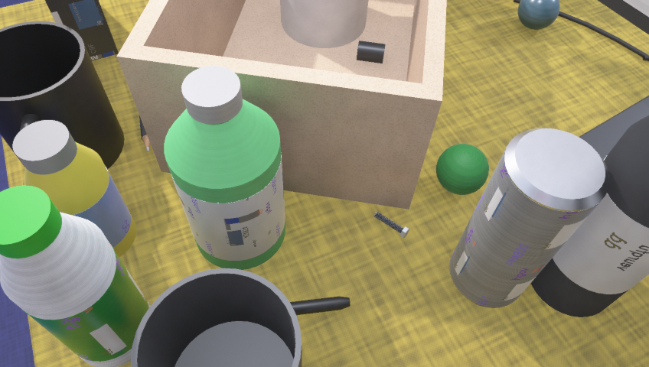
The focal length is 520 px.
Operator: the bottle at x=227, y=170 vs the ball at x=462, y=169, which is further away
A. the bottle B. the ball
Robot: B. the ball
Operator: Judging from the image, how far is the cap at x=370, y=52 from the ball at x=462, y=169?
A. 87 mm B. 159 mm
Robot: B. 159 mm
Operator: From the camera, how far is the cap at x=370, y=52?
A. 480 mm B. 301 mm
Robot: A. 480 mm
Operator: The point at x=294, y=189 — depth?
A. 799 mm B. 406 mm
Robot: B. 406 mm
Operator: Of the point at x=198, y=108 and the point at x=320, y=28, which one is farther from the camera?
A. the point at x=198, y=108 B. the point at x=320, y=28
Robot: B. the point at x=320, y=28
